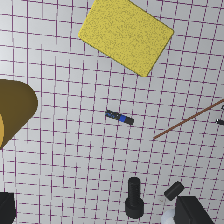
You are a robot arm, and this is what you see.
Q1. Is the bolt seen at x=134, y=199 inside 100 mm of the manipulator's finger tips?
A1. Nope

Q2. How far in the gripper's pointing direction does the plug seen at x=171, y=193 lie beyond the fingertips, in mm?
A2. Looks like 151 mm.

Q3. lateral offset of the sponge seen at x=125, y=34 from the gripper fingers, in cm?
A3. Looks like 3.0 cm to the right.

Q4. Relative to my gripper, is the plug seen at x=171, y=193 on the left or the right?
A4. right

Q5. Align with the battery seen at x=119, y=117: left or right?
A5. Right, that's it.

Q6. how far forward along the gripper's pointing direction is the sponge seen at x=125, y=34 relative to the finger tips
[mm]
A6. It's 135 mm.

